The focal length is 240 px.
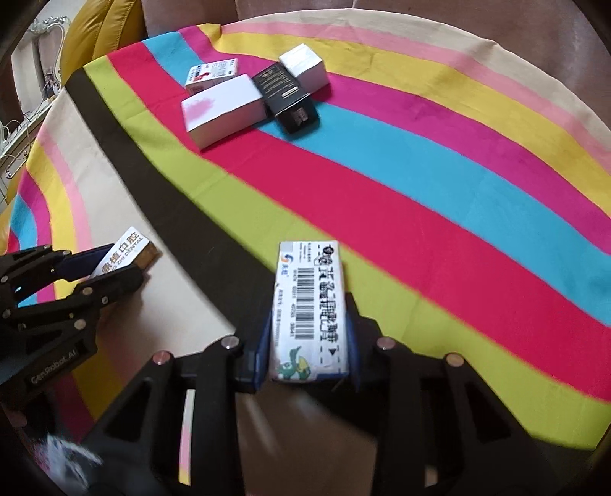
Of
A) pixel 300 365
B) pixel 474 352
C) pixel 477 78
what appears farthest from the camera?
pixel 477 78

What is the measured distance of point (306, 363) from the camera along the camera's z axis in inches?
3.37

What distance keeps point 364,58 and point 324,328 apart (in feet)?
0.890

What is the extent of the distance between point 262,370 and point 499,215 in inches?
8.56

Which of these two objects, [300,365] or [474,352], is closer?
[300,365]

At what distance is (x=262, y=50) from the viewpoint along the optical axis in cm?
26.6

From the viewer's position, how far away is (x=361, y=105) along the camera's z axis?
220mm

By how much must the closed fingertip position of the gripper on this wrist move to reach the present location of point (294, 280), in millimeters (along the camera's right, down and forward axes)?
(-8, -16, -15)

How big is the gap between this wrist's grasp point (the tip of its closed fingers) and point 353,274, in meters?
0.043

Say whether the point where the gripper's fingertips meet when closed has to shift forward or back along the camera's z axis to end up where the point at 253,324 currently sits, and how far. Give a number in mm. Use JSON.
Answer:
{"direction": "back", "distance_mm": 38}

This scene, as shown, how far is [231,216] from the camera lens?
0.188 metres

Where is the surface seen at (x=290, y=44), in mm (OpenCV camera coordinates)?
(-26, -270, 243)

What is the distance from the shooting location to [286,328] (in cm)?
9.7

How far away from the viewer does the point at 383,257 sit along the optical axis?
165mm

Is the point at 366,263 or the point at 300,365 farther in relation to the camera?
the point at 366,263

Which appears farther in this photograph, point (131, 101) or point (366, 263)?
point (131, 101)

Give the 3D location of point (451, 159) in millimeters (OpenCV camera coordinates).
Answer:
(132, -73, 181)

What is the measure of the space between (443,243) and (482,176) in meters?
0.082

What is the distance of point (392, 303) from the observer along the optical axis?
0.474 ft

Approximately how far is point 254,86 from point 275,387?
28.2 cm

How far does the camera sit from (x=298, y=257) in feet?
0.404

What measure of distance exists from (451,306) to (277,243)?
137 millimetres

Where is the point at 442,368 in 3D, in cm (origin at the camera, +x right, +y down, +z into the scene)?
(4.7, 4.6, 6.3)

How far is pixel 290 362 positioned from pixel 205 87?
31.9cm

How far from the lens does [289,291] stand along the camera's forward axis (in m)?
0.110

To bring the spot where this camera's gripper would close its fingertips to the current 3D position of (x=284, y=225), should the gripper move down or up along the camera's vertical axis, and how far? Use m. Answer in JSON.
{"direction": "up", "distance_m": 0.046}

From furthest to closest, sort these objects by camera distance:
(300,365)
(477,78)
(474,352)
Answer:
(477,78) > (474,352) > (300,365)
